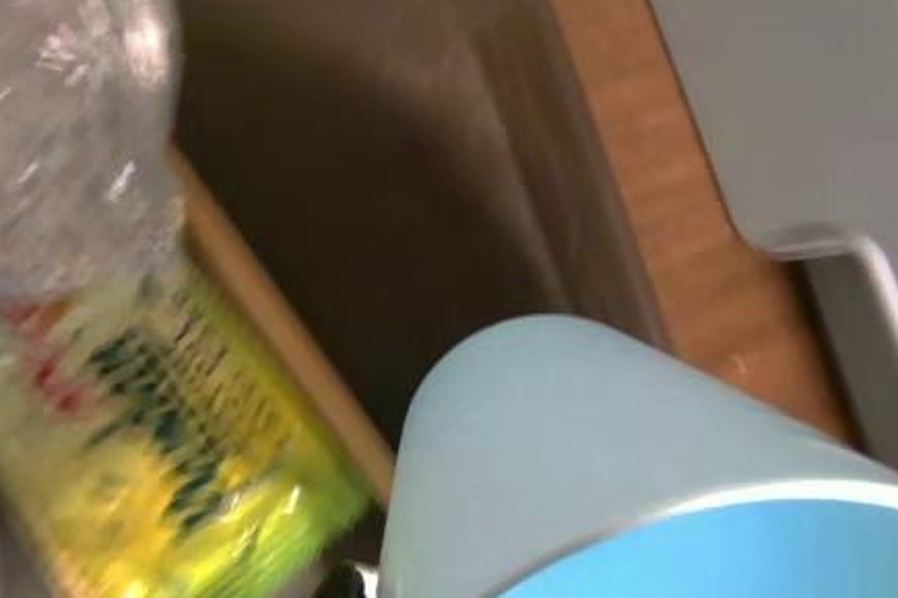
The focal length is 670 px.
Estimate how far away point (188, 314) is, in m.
0.134
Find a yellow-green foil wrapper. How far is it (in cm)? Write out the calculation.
Location: (178, 479)
Edge pixels: (18, 512), (252, 336)
Size in pixels = sqrt((252 - 18)**2 + (512 - 336)**2) = 293 px
True size ~ 5.5 cm
Distance from the camera = focal length * true size / size in pixels = 670 * 5.5 / 293 = 12.6 cm
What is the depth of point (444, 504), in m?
0.076
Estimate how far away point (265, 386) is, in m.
0.140
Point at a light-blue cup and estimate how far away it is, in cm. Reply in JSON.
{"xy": [700, 576], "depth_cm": 10.6}
